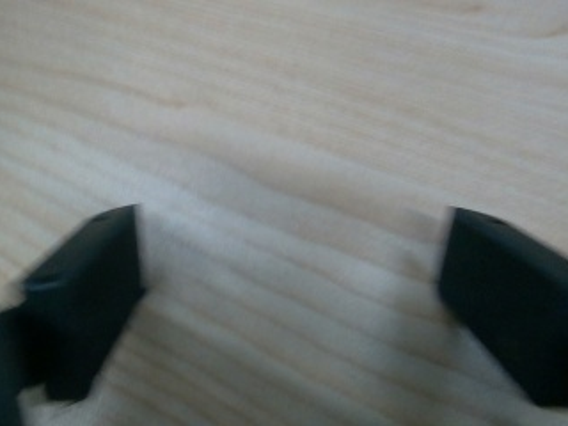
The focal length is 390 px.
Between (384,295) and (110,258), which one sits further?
(384,295)

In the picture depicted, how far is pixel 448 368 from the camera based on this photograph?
9.5 cm

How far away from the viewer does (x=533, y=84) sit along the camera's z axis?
0.469 ft

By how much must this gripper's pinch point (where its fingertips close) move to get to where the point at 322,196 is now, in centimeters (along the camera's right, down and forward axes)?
(1.2, -1.1, 0.3)

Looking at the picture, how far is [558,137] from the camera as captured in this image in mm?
132

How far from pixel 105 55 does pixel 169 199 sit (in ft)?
0.226

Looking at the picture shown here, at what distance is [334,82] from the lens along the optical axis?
0.453ft

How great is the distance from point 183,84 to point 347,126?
2.31 inches

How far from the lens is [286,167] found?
0.120 meters

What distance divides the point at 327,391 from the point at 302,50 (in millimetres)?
116

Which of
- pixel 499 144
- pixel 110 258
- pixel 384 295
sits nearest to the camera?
pixel 110 258

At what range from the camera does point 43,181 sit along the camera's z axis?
4.38 inches

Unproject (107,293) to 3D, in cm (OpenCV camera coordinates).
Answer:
(-3.3, 1.5, 7.0)

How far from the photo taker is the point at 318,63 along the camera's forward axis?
142 mm

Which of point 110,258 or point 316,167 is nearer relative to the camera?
point 110,258

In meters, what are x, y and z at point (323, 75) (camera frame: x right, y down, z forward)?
(0.014, -0.049, 0.139)

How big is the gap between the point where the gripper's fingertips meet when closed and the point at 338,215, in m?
0.017

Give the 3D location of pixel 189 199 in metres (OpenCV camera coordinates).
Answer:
(-0.028, -0.004, 0.112)

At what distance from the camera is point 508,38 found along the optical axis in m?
0.154

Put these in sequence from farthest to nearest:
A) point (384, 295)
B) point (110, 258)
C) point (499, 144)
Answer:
point (499, 144) > point (384, 295) > point (110, 258)

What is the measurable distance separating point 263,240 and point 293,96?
0.055 m

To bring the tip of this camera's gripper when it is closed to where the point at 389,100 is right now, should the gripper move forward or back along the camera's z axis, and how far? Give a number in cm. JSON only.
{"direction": "forward", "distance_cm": 2.3}

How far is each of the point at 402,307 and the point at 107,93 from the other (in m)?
0.116

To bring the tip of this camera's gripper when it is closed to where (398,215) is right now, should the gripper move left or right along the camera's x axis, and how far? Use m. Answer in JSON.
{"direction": "right", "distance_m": 0.034}

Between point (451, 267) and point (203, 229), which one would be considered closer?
point (451, 267)

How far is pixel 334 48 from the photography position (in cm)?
14.6

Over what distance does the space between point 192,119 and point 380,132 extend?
6.2cm
